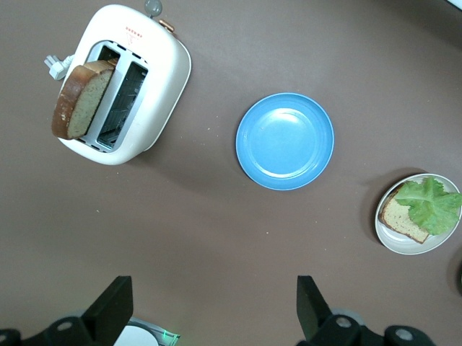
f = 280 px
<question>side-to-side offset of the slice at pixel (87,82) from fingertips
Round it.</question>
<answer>left by 16 cm</answer>
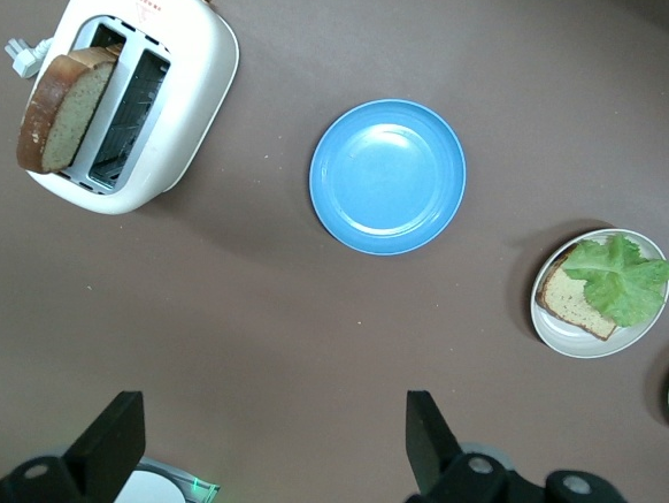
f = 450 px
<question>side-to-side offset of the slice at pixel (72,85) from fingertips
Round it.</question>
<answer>left by 16 cm</answer>
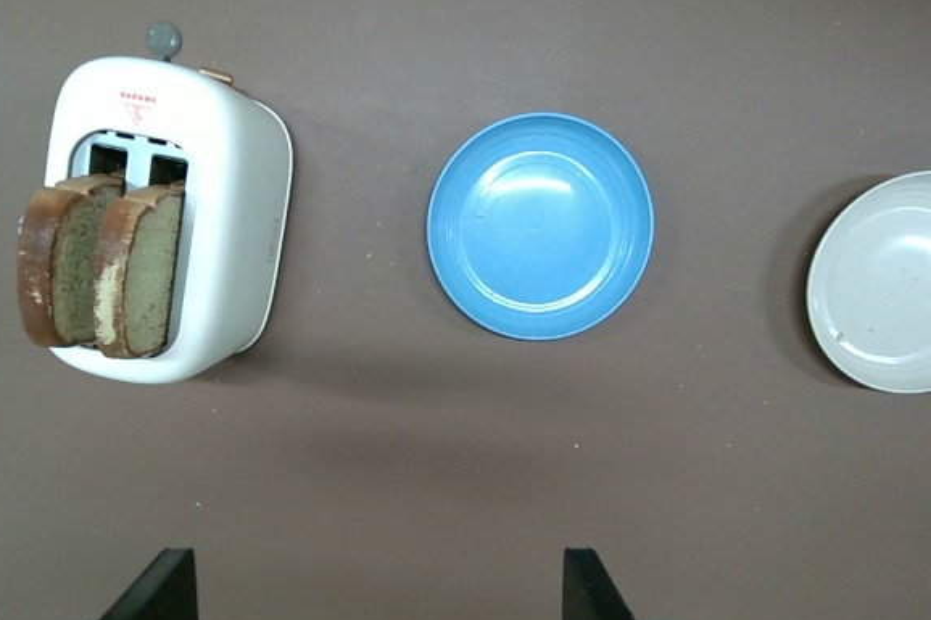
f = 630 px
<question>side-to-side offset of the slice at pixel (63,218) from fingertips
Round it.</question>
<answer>left by 20 cm</answer>
